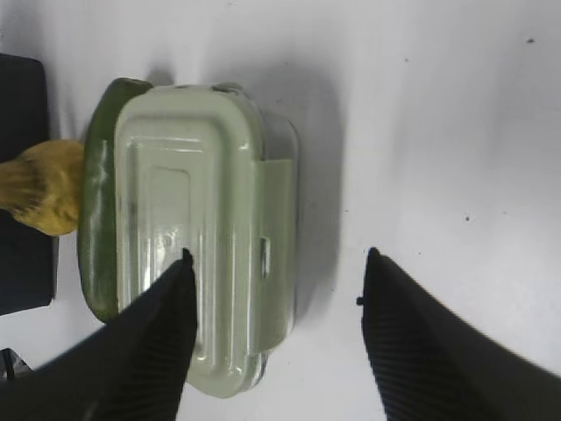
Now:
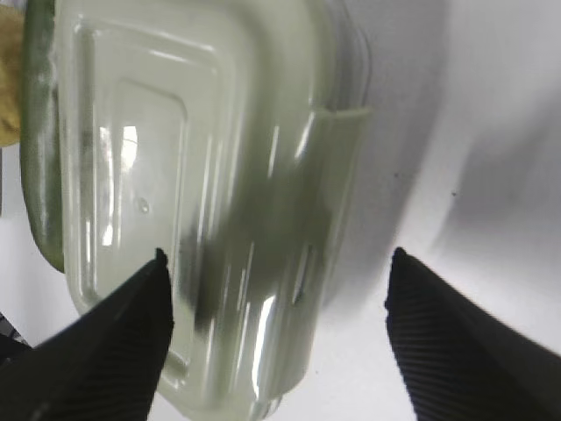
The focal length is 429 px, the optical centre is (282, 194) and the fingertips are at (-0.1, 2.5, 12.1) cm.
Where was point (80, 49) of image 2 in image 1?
[129, 156]
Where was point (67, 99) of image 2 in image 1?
[121, 186]
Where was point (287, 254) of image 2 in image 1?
[250, 244]
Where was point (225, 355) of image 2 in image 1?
[225, 323]
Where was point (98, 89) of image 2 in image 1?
[140, 176]
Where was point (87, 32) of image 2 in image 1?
[133, 146]
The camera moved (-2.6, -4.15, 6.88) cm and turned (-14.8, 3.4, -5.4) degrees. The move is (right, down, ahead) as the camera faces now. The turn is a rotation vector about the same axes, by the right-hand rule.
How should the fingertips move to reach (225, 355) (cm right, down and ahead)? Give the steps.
Same point in image 1: (225, 323)
Lens distortion: small
Corrected for the turn = (225, 323) rotated by (14.8, -3.4, 5.4) degrees = (195, 202)
Disparity in y = 202 - 355 = -153 px
Pixels from centre = 202 - 194 = 8 px
Depth = (focal length * move down - pixels from centre * move ahead) / disparity = (429 * (-4.15) - 8 * 6.88) / (-153) = (-1780.35 - 55.04) / (-153) = -1835.39 / (-153) = 12.0 cm
Right of the camera = (x - centre x) * depth / focal length = (225 - 282) * 12.0 / 429 = -1.6 cm
Down from the camera = (y - centre y) * depth / focal length = (355 - 194) * 12.0 / 429 = 4.5 cm
From the fingertips = (right, down, depth) - fingertips = (-1.6, 4.5, 12.0) - (-0.1, 2.5, 12.1) = (-1.5, 2.0, -0.1) cm
Between the fingers? maybe
